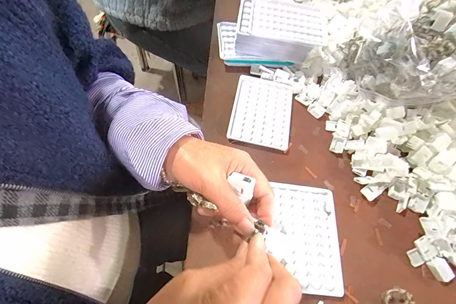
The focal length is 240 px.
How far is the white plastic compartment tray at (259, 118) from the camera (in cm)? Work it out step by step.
Opposite edges: (270, 80), (256, 145)
Physical size: about 11.0 cm
Size in pixels = sqrt((270 - 256)^2 + (145 - 80)^2) = 66 px
Distance from the camera = focal length * physical size / size in pixels = 240 * 11.0 / 66 = 40.0 cm
